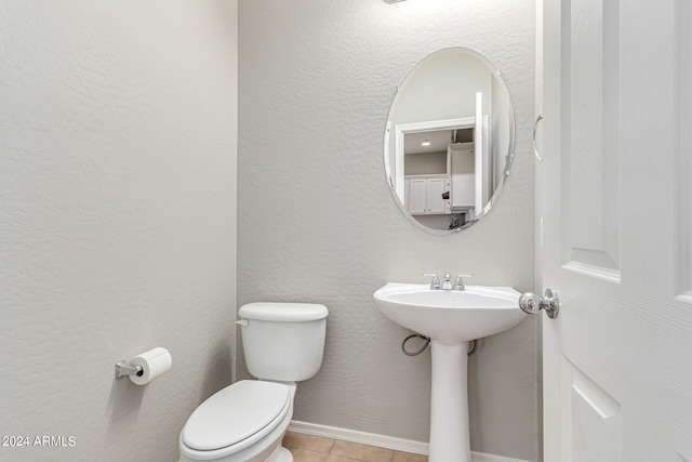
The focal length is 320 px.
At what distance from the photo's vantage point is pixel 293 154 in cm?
178

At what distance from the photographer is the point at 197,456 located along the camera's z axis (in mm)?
1001

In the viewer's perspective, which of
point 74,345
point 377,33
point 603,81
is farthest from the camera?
point 377,33

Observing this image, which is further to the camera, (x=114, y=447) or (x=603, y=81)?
(x=114, y=447)

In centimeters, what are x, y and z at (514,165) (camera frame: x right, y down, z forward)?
(77, -30, 148)

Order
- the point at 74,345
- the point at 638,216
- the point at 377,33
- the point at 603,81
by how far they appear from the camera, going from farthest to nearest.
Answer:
the point at 377,33
the point at 74,345
the point at 603,81
the point at 638,216

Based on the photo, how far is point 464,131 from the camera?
5.14 feet

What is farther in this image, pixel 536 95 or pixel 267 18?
pixel 267 18

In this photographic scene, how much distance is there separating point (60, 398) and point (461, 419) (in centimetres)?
141

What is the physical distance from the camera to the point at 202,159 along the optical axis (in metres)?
1.59

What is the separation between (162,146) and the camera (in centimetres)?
135

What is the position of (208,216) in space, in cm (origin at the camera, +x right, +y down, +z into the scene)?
(-70, -7, 163)

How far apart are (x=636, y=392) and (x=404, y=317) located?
87 cm

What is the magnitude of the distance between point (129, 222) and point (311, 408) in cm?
130

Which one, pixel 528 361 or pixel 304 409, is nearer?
pixel 528 361

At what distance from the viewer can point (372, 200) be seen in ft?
5.43

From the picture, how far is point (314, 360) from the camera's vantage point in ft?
5.14

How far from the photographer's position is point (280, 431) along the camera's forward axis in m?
1.19

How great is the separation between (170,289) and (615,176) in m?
1.52

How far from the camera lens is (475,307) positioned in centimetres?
116

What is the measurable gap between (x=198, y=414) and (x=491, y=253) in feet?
4.55

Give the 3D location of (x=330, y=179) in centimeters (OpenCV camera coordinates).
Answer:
(-8, -28, 172)

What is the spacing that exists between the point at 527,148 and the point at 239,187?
4.93ft
